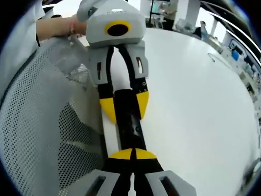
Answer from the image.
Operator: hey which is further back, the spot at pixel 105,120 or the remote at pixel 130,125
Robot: It's the spot at pixel 105,120.
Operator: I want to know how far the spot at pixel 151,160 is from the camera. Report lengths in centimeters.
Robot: 6.8 centimeters from the camera.
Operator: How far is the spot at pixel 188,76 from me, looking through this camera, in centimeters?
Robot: 23.5 centimeters or so.
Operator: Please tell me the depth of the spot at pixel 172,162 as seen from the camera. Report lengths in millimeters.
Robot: Approximately 116 millimeters.
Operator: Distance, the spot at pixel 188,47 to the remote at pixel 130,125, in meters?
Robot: Close to 0.540 meters.
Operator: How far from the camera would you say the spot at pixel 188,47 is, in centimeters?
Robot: It's roughly 38.8 centimeters from the lens.
